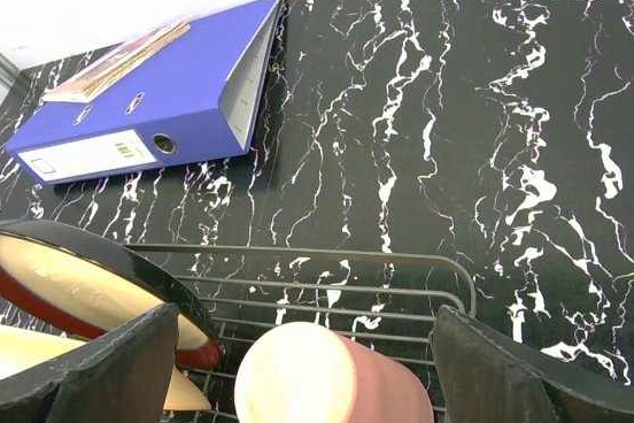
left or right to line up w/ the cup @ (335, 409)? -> Right!
